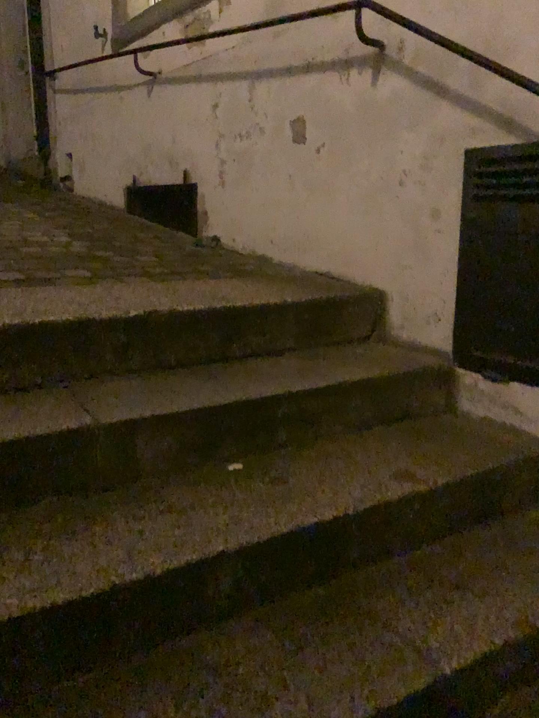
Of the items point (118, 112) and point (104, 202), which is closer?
point (118, 112)

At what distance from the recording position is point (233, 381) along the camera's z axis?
1548 mm

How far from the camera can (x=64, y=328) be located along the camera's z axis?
1441 millimetres

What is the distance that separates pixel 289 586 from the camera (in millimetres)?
1219

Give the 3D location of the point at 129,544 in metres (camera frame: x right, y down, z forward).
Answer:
(-0.26, 0.35, 1.09)

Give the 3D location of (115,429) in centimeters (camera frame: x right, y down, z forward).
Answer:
(-33, 17, 127)

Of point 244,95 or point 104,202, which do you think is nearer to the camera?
point 244,95

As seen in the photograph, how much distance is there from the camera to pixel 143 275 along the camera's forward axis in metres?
1.99

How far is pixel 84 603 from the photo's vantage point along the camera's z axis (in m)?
0.97

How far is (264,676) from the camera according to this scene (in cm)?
101

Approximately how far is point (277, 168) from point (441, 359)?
102 centimetres

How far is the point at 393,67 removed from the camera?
5.92 feet

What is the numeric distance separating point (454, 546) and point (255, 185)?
1625mm

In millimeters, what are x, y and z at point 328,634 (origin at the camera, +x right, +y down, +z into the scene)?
(113, 531, 1118)

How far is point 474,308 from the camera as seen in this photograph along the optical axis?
168 cm

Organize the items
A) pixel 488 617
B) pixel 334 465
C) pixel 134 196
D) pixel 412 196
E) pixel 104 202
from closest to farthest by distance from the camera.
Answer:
pixel 488 617
pixel 334 465
pixel 412 196
pixel 134 196
pixel 104 202

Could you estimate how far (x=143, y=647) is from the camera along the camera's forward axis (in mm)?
1062

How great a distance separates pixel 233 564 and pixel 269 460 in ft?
1.20

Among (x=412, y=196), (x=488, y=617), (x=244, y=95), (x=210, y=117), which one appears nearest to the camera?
(x=488, y=617)

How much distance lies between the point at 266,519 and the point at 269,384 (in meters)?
0.41

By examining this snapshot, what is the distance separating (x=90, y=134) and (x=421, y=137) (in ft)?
8.86

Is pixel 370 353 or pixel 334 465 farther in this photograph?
pixel 370 353

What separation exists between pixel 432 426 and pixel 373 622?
694 mm
